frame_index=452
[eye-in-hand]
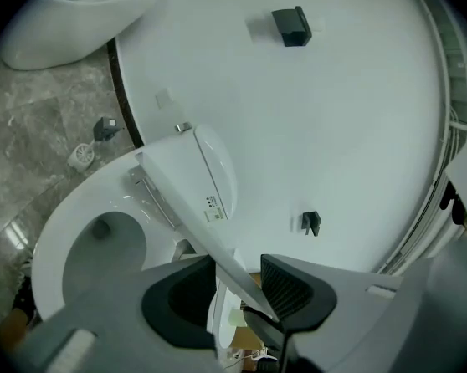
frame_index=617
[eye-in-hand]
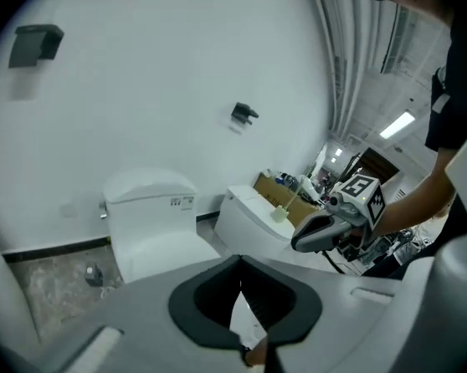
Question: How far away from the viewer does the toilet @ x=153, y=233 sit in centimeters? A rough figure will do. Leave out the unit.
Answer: 47

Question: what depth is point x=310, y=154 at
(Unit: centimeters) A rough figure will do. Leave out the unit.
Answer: 323

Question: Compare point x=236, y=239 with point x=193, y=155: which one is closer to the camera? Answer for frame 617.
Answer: point x=193, y=155

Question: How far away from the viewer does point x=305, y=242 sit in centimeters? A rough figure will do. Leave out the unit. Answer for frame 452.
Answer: 96

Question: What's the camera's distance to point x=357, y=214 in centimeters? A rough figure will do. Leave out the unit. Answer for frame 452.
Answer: 76

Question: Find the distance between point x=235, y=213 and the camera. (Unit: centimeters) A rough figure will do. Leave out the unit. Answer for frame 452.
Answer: 90

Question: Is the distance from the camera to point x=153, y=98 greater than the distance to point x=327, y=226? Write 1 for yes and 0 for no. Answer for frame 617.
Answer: 1

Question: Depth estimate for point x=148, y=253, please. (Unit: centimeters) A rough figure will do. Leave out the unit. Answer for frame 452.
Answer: 33

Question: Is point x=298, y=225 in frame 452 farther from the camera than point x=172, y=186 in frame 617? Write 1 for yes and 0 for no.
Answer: 1

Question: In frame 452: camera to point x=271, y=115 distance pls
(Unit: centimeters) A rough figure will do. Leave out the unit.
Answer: 57

